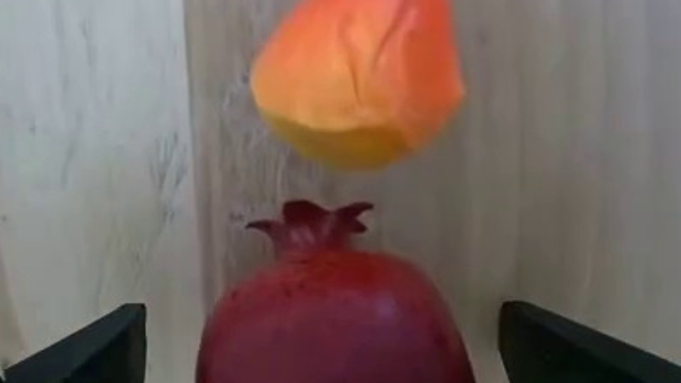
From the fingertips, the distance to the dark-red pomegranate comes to 0.037 meters.
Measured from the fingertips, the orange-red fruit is 0.054 meters away.
